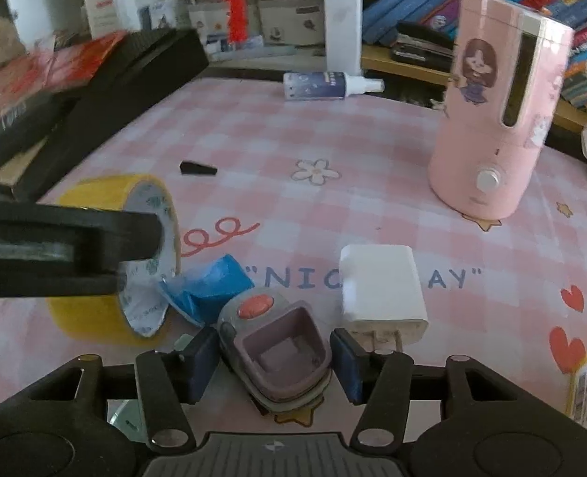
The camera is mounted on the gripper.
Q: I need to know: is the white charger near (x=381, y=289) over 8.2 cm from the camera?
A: yes
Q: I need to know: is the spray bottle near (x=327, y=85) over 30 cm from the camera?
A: yes
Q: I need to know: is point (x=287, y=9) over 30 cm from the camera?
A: yes
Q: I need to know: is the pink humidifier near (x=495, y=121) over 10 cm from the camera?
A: yes
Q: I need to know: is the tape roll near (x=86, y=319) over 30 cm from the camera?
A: no
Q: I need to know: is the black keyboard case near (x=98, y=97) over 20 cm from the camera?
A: yes
